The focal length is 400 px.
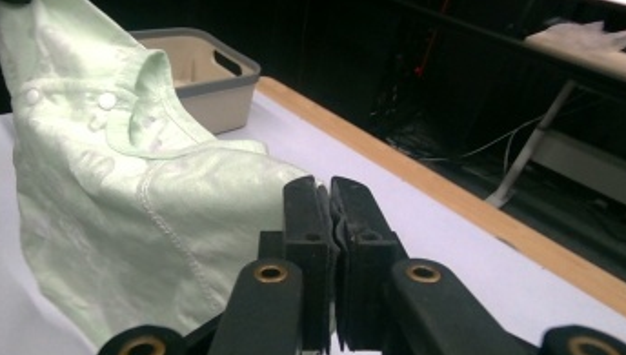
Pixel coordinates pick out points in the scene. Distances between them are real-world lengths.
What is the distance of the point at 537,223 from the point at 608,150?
1.256 ft

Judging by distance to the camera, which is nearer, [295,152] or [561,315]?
[561,315]

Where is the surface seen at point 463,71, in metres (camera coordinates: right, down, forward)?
(0.686, -0.485, 1.869)

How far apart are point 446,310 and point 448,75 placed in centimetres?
205.5

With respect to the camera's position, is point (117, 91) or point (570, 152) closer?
point (117, 91)

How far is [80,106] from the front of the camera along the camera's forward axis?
0.197m

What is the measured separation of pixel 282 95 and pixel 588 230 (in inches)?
64.99

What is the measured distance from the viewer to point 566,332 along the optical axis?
5.8cm

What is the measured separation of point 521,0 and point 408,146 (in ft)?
2.551

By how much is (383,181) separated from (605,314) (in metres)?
0.284

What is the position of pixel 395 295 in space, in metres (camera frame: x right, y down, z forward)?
(0.014, 0.020, 0.069)

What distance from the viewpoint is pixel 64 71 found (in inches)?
8.23

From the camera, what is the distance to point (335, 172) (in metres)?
0.554

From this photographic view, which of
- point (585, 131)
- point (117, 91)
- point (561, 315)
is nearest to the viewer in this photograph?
point (117, 91)

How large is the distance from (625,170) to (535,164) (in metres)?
0.372

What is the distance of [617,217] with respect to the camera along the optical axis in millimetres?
1882

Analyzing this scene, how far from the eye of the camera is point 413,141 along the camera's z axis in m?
2.130

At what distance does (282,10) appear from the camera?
155.2 centimetres

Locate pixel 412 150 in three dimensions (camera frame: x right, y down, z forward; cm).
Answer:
(50.1, -13.9, 205.5)

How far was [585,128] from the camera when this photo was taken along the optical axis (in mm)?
1562

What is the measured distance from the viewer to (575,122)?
1.569 meters

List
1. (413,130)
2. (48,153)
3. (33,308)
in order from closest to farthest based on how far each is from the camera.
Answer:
(48,153), (33,308), (413,130)

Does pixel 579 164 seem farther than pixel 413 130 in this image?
No
